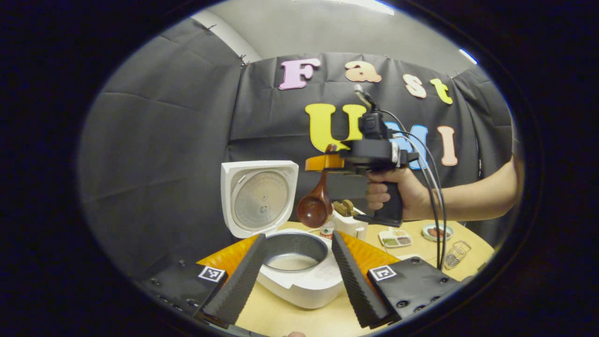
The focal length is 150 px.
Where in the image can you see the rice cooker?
(299, 276)

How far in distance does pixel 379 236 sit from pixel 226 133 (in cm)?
112.5

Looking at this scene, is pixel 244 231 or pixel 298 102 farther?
pixel 298 102

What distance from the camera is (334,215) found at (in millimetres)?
640

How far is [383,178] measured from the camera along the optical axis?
20.4 centimetres

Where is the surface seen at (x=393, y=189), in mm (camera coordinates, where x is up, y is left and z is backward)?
(-33, -149, -201)

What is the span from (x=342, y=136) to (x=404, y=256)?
0.778 meters

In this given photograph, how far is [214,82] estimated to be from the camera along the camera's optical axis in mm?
670

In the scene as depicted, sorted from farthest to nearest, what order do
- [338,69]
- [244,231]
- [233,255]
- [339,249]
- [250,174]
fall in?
[338,69]
[244,231]
[250,174]
[339,249]
[233,255]

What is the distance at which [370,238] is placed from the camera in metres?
0.637

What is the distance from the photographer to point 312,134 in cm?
81.5

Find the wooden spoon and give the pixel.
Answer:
(316, 206)

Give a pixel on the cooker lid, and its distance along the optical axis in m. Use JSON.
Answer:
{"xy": [259, 196], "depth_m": 0.412}

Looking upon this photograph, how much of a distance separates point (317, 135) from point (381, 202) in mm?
668

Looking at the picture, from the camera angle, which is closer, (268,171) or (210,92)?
(268,171)

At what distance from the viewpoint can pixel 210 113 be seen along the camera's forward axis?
706 mm

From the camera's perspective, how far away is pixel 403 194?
186 mm

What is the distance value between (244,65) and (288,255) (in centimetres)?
146.8

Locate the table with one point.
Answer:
[281,318]

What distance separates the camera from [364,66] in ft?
2.351

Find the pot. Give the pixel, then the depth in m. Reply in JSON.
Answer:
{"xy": [292, 250], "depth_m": 0.508}

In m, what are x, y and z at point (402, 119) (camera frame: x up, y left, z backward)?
(0.366, -0.645, -0.717)
